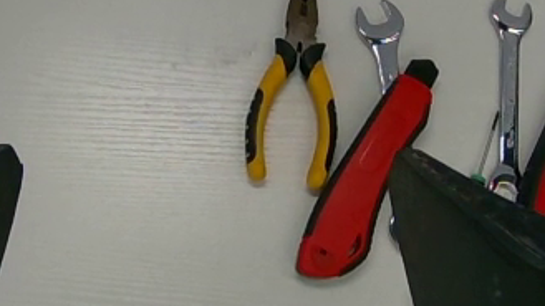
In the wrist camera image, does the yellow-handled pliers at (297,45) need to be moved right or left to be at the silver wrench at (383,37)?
right
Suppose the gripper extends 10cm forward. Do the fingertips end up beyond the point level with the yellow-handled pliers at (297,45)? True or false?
false
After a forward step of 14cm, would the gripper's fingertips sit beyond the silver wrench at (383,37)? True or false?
false
